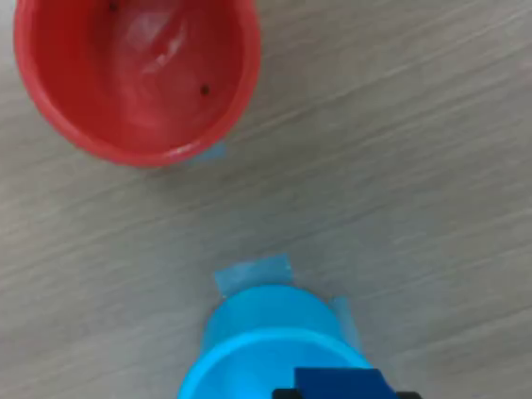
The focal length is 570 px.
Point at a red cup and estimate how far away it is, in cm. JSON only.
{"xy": [142, 80], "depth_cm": 29.8}
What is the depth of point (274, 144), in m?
0.309
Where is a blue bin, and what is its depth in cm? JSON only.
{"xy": [271, 330], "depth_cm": 26.2}
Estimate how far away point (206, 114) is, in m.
0.290
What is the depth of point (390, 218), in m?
0.319
